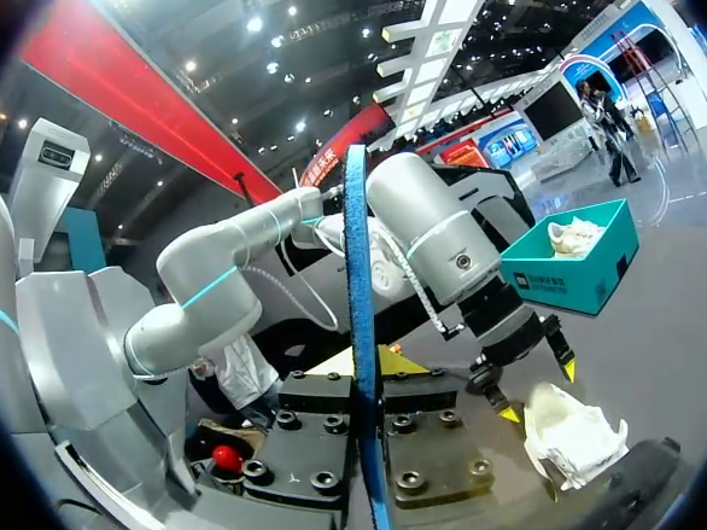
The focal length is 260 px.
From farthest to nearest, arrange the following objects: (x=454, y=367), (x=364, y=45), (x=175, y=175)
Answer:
(x=175, y=175)
(x=364, y=45)
(x=454, y=367)

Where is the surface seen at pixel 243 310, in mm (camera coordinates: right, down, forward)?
(-170, 71, 363)

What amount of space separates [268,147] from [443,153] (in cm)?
472.5

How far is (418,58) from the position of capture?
4.961 meters

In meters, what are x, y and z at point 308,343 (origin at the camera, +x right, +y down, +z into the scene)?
(-0.508, 0.872, 2.729)

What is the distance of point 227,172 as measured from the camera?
5.604 meters

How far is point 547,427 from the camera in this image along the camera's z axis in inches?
8.36

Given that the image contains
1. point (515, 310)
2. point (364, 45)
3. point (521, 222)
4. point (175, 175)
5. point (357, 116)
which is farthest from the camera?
point (357, 116)

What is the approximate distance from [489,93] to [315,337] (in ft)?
27.901

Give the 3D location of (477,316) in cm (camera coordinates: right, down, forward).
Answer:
(13.6, 5.9, 25.5)

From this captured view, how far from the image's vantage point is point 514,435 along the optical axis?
28.2 centimetres

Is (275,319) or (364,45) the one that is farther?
(364,45)

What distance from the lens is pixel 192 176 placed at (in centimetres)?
531.4

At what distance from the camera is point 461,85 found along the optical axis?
6036mm

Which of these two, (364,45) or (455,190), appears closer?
(455,190)

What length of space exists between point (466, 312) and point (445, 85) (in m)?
8.471

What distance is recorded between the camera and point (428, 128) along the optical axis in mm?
6674

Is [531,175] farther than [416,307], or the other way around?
[531,175]

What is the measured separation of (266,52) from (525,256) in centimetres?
559.9

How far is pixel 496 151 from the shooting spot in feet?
19.773

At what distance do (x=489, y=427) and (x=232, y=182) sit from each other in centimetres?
686.0

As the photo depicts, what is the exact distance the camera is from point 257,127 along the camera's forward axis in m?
5.252

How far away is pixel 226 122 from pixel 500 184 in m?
5.642
